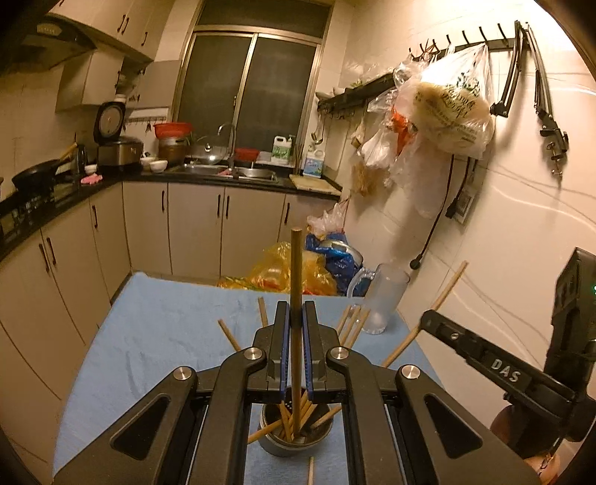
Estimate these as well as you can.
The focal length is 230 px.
Work out how much farther the point at [197, 196] lies from the camera than the point at [433, 220] does.
Answer: 63.2 cm.
Depth to the point at [281, 81], please.
Answer: Maybe 151.6 cm.
The point at [185, 287] and the point at [197, 196]: distance?
Answer: The distance is about 91.7 cm.
